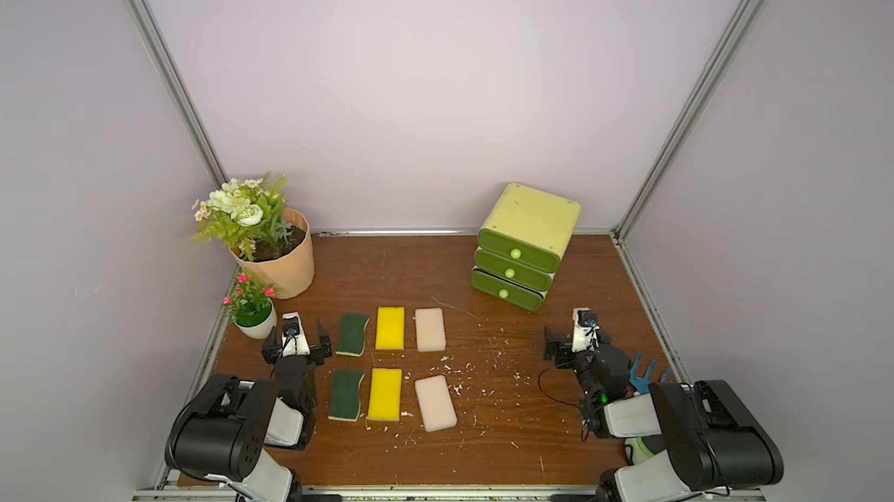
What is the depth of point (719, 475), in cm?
43.7
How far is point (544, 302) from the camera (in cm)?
102.7
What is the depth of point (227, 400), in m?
0.544
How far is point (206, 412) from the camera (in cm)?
48.9
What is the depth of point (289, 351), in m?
0.776
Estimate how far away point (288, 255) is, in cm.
94.7
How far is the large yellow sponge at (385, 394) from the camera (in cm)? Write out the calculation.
Opposite edges: (385, 368), (385, 420)
True span: about 11.5 cm
Apparent span = 420 - 368 = 52 px
Focal length: about 390 px
Depth = focal length * true span / apparent span = 390 * 11.5 / 52 = 86.2 cm
